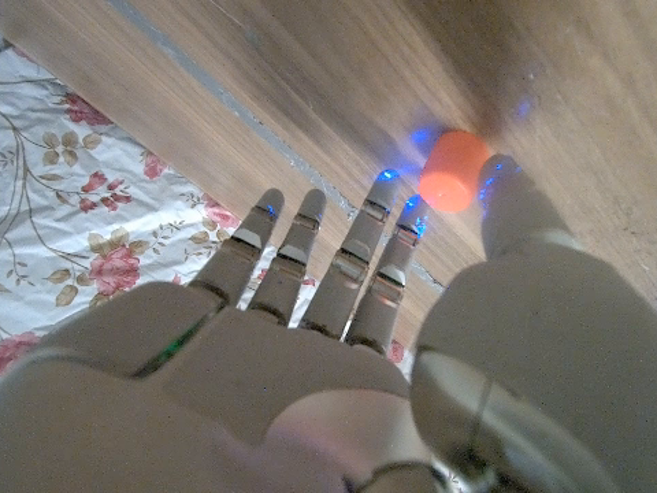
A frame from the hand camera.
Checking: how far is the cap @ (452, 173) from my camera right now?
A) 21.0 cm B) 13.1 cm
B)
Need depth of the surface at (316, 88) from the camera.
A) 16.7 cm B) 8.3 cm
A)
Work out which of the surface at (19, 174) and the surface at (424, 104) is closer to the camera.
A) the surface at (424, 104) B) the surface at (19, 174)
A)
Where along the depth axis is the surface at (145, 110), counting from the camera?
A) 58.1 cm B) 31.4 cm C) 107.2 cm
B)
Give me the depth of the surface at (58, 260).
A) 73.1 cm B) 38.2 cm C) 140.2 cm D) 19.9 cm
B)
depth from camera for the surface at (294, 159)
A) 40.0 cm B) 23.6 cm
B)
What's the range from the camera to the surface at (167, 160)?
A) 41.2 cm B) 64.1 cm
A)
